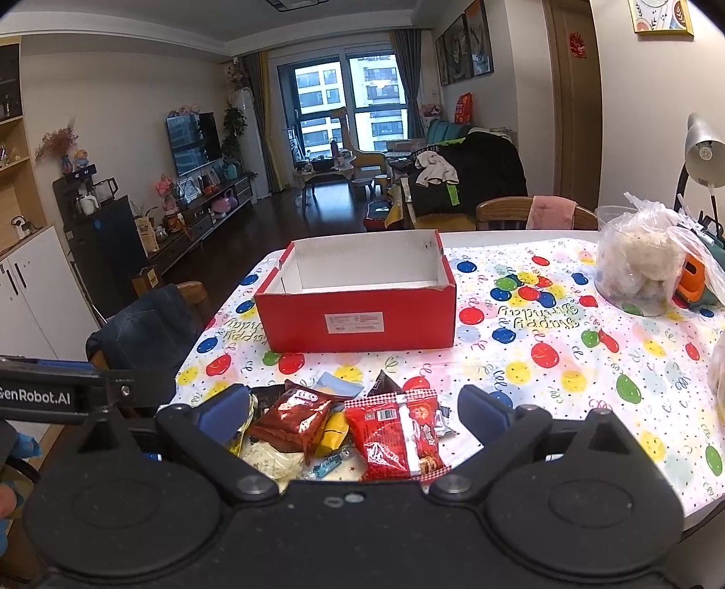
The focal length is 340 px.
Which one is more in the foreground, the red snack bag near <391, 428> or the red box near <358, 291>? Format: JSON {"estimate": "red snack bag"}
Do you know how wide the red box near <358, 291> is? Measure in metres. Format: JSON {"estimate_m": 0.277}
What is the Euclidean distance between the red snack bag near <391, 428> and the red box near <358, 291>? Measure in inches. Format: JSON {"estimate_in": 7.3}
